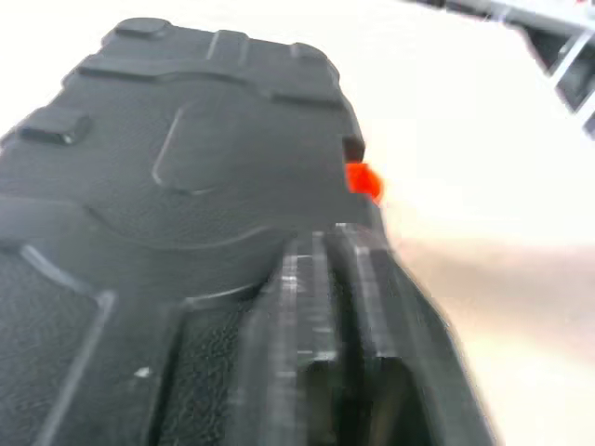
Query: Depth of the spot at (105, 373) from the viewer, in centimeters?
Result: Around 6.3 centimeters.
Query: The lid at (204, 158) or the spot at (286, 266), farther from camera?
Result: the lid at (204, 158)
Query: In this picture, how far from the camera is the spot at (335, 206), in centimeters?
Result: The depth is 11.1 centimeters.
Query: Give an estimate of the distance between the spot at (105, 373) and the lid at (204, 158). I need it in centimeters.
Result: The distance is about 7.3 centimeters.
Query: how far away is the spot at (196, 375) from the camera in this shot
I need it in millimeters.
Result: 66 millimeters, roughly.
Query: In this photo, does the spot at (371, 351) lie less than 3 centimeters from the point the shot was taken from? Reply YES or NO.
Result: NO.
